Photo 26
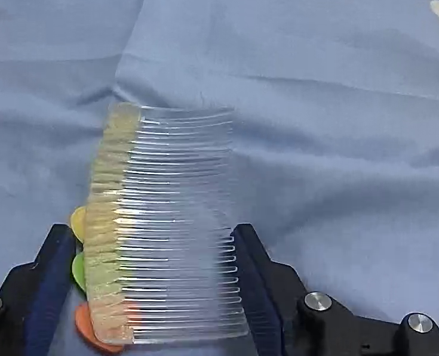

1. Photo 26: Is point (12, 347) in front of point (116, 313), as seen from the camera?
yes
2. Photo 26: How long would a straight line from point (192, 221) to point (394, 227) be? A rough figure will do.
75 mm
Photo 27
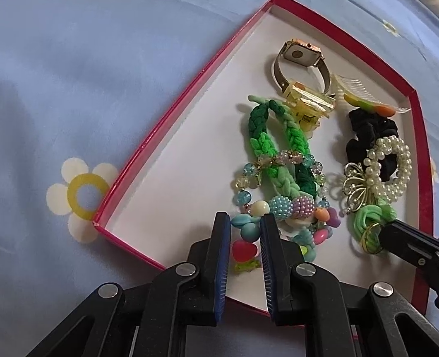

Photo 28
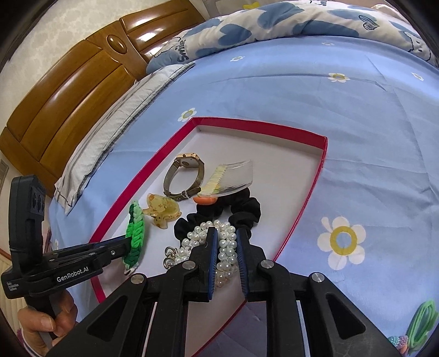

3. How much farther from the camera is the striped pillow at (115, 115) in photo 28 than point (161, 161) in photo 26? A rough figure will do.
322 mm
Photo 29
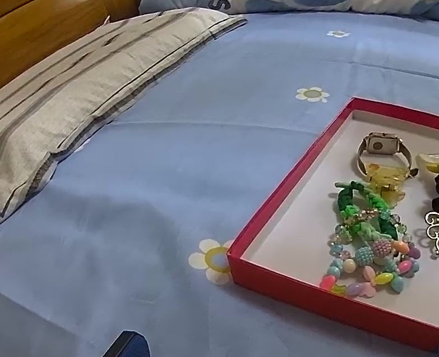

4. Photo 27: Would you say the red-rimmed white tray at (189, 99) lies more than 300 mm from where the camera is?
no
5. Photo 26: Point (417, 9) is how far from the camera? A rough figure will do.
171 mm
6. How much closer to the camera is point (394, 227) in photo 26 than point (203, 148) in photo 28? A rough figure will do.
117 mm
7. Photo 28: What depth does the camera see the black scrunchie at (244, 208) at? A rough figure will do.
143 mm
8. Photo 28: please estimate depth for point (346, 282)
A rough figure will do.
89 mm
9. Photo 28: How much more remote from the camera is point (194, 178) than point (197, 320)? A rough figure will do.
99 mm
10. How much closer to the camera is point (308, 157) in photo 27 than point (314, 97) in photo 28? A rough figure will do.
55 mm
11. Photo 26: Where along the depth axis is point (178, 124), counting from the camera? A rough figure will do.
140 mm
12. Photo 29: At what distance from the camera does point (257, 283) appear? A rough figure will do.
215 mm
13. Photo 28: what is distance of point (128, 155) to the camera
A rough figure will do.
346 mm
